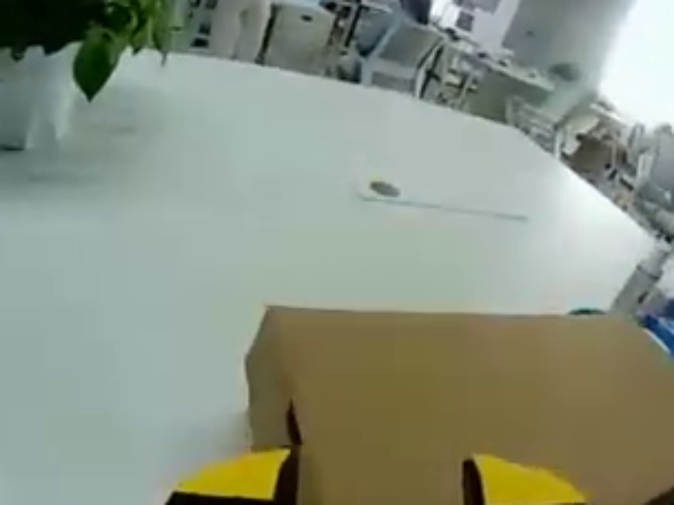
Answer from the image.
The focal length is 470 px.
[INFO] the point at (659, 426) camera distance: 218 mm.
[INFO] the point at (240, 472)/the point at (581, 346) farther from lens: The point at (581, 346).
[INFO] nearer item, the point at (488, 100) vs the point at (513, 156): The point at (513, 156).
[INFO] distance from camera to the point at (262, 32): 2548 mm.
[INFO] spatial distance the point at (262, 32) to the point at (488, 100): 2100 mm.
